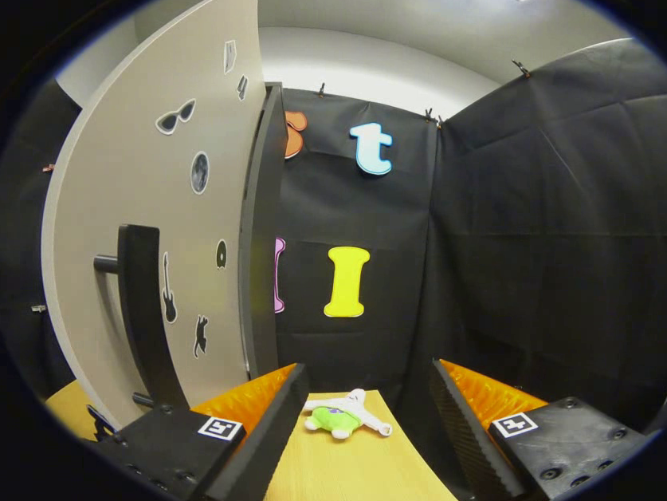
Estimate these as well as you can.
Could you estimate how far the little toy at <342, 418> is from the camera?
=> about 54.8 centimetres
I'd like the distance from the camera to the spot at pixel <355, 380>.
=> about 108.7 centimetres
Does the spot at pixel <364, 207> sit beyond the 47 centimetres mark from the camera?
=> yes
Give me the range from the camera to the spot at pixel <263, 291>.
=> about 54.7 centimetres
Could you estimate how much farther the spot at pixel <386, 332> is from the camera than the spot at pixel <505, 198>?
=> about 43.5 centimetres
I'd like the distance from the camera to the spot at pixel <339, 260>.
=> about 103.6 centimetres
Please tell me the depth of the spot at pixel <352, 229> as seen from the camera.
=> about 104.3 centimetres
